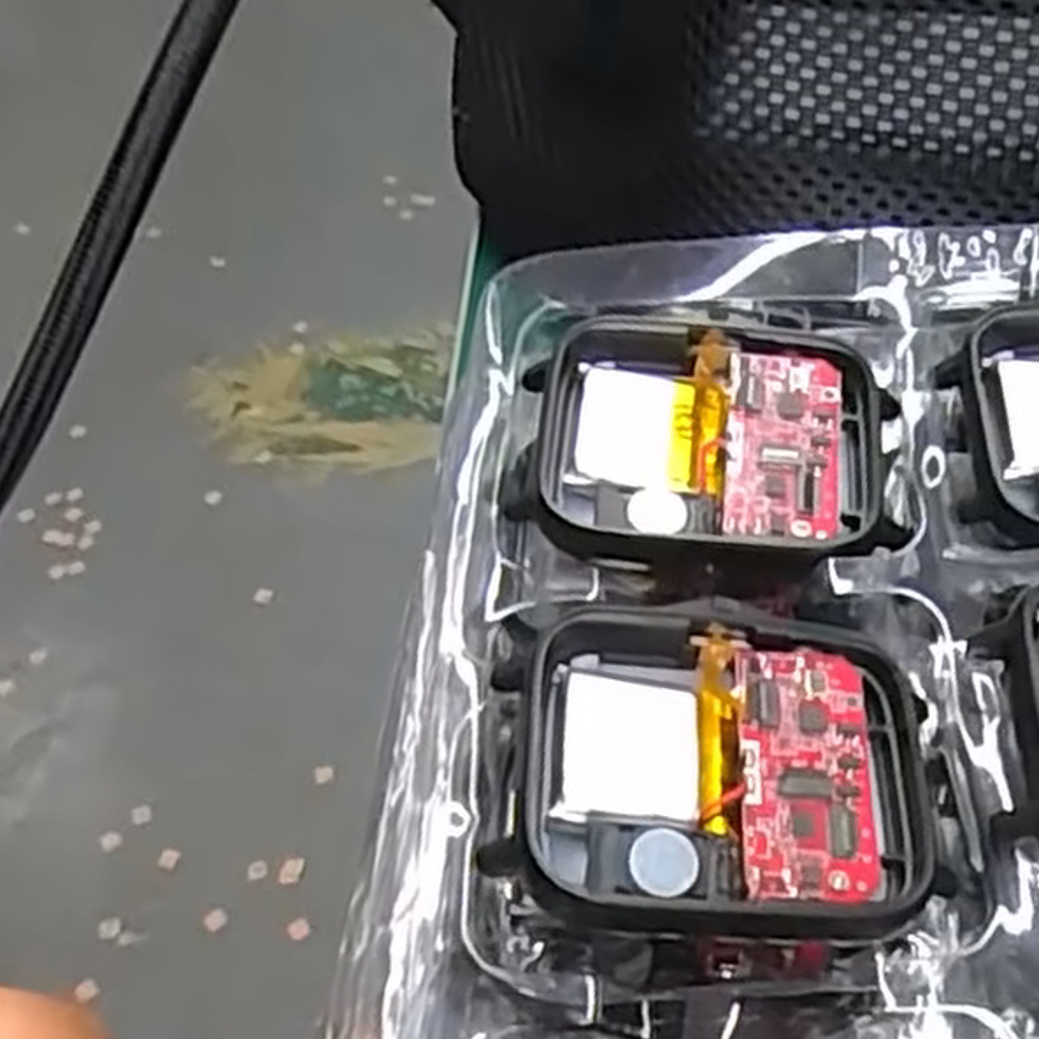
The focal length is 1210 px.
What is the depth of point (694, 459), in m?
0.15
